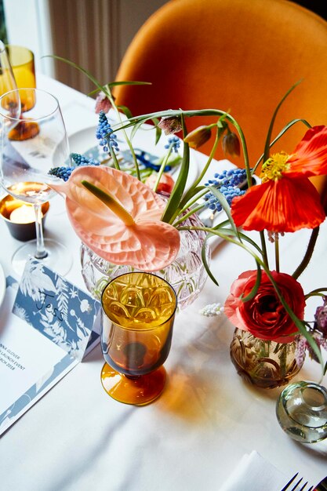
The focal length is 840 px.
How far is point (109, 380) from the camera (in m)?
0.98
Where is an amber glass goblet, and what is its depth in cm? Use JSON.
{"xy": [136, 336], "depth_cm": 88.8}
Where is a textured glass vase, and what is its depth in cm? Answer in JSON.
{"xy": [175, 273], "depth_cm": 98.7}
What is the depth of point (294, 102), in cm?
139.9
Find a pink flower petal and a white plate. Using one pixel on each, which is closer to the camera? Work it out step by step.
Pink flower petal: at (109, 226), depth ≈ 83.3 cm
White plate: at (139, 142), depth ≈ 132.9 cm
Compare the depths: 83.3 < 132.9
Closer to the camera: pink flower petal
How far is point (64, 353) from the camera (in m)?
1.00
